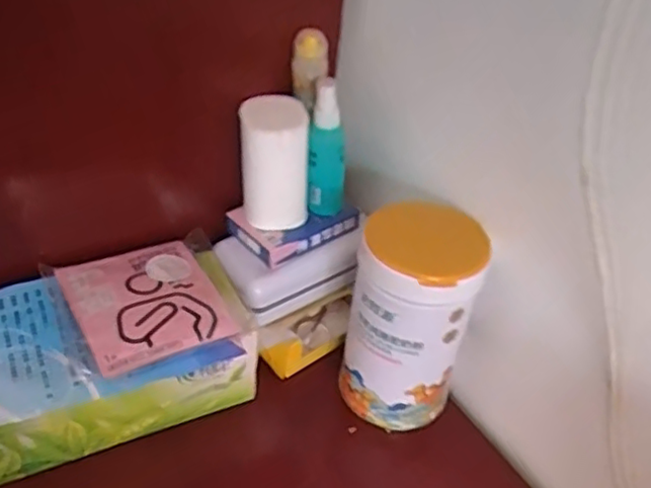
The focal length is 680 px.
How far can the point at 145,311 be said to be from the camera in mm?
555

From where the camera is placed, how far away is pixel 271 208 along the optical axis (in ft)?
2.059

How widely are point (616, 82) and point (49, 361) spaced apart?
448 mm

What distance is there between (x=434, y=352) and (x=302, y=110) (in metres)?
0.248

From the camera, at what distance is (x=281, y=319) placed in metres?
0.664

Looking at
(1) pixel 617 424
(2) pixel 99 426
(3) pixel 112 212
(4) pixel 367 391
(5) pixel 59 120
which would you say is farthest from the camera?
(3) pixel 112 212

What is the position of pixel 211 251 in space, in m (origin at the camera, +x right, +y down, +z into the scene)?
(-0.108, 0.007, 0.642)

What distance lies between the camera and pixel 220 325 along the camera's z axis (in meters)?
0.557

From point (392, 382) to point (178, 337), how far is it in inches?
7.41

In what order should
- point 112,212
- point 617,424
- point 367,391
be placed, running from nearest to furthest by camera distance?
1. point 617,424
2. point 367,391
3. point 112,212

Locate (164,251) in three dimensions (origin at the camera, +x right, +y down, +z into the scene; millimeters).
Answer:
(-149, 7, 626)

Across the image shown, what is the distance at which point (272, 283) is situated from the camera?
0.630 m

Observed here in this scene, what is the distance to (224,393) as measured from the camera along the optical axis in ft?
1.986

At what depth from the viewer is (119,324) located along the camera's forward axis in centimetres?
53.7

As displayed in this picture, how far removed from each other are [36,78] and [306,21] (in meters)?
0.243

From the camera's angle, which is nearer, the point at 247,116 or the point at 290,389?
the point at 247,116

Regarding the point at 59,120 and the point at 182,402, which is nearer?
the point at 182,402

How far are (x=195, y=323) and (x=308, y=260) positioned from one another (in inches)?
5.38

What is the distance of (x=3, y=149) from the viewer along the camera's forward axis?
2.596 feet

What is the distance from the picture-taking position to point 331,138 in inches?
23.93

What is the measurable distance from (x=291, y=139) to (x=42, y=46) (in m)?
0.209

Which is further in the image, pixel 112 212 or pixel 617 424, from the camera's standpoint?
pixel 112 212

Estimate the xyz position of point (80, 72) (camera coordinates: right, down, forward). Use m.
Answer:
(-0.207, -0.145, 0.574)
